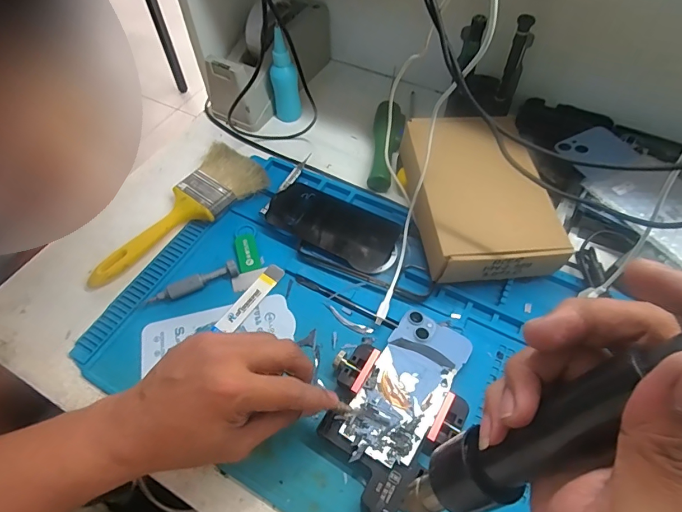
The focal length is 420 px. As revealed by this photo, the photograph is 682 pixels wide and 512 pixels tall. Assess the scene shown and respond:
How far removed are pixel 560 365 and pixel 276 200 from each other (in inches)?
14.02

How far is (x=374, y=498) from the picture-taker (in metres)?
0.318

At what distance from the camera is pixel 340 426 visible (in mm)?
343

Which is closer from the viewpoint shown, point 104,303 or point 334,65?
point 104,303

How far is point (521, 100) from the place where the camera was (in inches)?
22.19

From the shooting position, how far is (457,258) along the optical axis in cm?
38.0

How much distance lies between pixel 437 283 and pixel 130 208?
37.0cm

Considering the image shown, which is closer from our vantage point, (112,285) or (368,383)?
(368,383)

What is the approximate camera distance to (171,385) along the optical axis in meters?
0.280

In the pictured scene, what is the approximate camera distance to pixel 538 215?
16.10 inches

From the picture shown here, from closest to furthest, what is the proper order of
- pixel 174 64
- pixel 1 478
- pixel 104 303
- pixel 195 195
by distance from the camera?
pixel 1 478
pixel 104 303
pixel 195 195
pixel 174 64

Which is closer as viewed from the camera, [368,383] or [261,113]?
[368,383]

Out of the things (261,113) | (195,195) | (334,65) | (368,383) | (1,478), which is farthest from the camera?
(334,65)

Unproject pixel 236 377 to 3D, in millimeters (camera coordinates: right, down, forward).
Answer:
(-68, 80, 274)

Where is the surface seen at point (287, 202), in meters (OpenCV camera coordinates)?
(-0.061, -0.061, 0.478)

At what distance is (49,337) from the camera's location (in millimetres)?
420

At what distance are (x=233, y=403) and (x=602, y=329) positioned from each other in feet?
0.695

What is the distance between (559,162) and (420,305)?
0.885 feet

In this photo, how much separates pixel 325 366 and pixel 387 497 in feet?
0.392

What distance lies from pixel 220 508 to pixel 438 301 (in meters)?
0.265

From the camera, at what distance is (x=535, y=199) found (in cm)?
42.2

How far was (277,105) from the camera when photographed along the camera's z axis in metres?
0.582

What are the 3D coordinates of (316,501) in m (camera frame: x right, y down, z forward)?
(-0.020, 0.194, 0.332)
